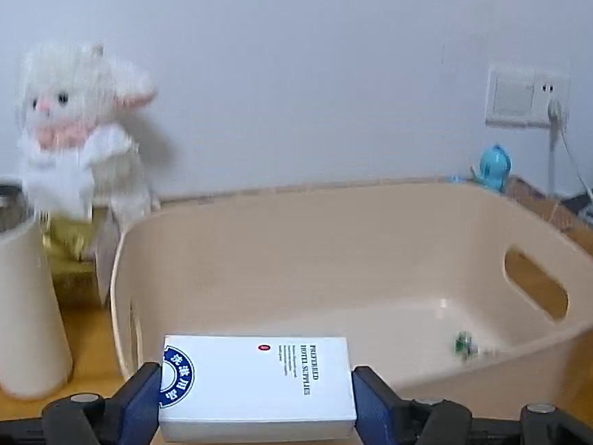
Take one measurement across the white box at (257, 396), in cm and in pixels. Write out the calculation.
True span ≈ 3.0 cm
Edges: (257, 442), (259, 338)
Span in the image = √((259 − 257)² + (442 − 338)²) = 104 px
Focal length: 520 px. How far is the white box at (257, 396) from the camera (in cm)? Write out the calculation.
Depth = focal length × true span / span in the image = 520 × 3.0 / 104 = 15.0 cm
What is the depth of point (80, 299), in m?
0.448
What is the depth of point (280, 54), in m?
0.612
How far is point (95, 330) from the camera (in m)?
0.425
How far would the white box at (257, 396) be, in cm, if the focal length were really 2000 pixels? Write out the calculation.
Depth = focal length × true span / span in the image = 2000 × 3.0 / 104 = 57.7 cm
